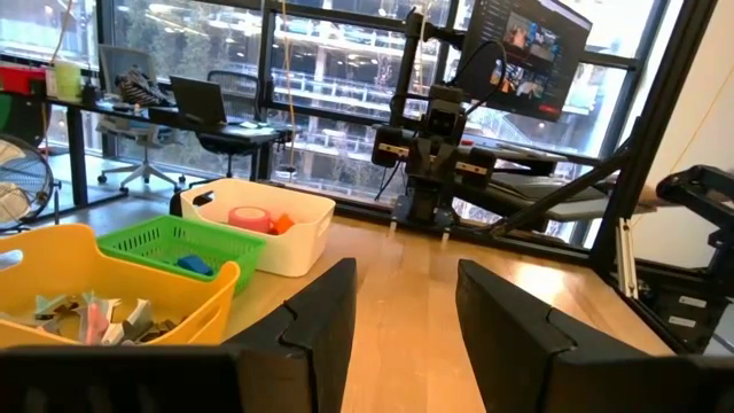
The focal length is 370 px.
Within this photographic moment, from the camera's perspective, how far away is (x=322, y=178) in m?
3.575

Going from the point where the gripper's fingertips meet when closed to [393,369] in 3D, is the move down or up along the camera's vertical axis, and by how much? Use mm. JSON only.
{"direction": "down", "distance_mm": 138}

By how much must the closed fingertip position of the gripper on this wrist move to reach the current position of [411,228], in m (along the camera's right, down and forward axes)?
(0.073, 0.019, 0.656)

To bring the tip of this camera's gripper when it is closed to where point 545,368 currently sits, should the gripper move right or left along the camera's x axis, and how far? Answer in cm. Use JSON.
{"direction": "right", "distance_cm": 1.8}

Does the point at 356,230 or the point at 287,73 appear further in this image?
the point at 287,73

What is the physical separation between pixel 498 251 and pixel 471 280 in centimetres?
68.5

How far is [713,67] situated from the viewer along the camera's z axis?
8.012ft

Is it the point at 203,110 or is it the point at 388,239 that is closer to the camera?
the point at 388,239

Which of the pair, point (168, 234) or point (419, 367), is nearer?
point (419, 367)

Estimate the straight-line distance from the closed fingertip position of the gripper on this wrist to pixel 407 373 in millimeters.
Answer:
291

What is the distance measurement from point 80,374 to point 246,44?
12.425ft

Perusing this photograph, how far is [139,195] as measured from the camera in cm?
299.6

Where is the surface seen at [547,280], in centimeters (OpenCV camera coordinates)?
(30.8, 12.2, 64.3)

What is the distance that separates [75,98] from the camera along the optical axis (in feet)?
6.685

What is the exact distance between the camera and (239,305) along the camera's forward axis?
42.3 cm

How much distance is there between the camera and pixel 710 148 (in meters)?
2.471

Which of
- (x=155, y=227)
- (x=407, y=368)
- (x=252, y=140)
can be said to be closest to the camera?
(x=407, y=368)

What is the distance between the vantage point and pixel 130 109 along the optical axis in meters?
2.033

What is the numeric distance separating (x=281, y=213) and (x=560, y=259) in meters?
0.549

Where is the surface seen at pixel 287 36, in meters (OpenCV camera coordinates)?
(-0.735, -1.538, 3.266)

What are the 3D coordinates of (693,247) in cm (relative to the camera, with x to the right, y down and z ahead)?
(244.1, 27.9, 277.9)

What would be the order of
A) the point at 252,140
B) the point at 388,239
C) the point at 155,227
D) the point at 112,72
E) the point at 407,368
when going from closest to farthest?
the point at 407,368
the point at 155,227
the point at 388,239
the point at 252,140
the point at 112,72

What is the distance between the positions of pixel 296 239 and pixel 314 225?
0.097 ft

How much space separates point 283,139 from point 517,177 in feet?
5.049

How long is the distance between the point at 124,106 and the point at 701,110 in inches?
142.89

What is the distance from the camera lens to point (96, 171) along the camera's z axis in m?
3.197

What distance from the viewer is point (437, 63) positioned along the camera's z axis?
290.0cm
